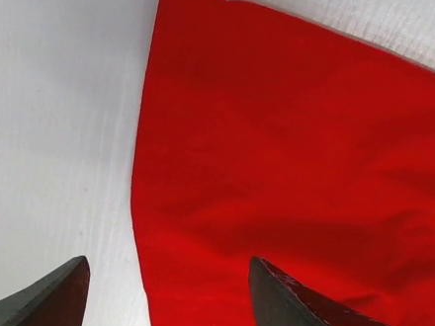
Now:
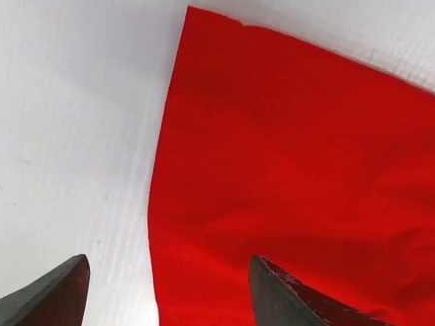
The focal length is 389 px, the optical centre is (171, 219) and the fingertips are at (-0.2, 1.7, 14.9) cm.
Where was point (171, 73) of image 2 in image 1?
[148, 54]
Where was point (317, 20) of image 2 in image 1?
out of view
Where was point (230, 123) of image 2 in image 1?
[215, 107]
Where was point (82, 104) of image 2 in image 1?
[51, 90]
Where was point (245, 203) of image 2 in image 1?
[233, 190]
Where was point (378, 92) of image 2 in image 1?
[372, 70]
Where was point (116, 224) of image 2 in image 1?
[98, 215]
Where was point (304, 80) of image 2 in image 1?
[293, 59]
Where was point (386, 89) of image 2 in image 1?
[381, 67]
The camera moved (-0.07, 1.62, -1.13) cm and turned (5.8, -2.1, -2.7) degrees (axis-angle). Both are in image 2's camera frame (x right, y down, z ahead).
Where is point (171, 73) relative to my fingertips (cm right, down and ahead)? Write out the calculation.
Match in image 1: (148, 54)
Lens distortion: small
Without the rotation = (148, 54) rotated by (-5.8, 2.1, 2.7) degrees = (169, 98)
Parallax in y = 98 - 73 = 25 px
Pixels from centre = 98 - 219 = -121 px
Depth = (focal length * move down - pixels from centre * move ahead) / parallax = (389 * 1.62 - (-121) * (-1.13)) / 25 = (630.18 - 136.73) / 25 = 493.45 / 25 = 19.7 cm
Right of the camera = (x - centre x) * depth / focal length = (171 - 171) * 19.7 / 389 = 0.0 cm
Down from the camera = (y - centre y) * depth / focal length = (73 - 219) * 19.7 / 389 = -7.4 cm
From the fingertips = (right, down, depth) - fingertips = (0.0, -7.4, 19.7) - (-0.2, 1.7, 14.9) = (0.2, -9.1, 4.8) cm
Between the fingers? no
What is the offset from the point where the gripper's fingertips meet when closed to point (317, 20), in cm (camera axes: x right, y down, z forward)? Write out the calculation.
Match in image 1: out of view, so can't triangulate
Depth by eye ≈ 17.1 cm
Right of the camera ≈ 6.5 cm
Down from the camera ≈ -8.9 cm
From the fingertips = (right, down, depth) - fingertips = (6.5, -8.9, 17.1) - (-0.2, 1.7, 14.9) = (6.7, -10.6, 2.2) cm
Between the fingers? no
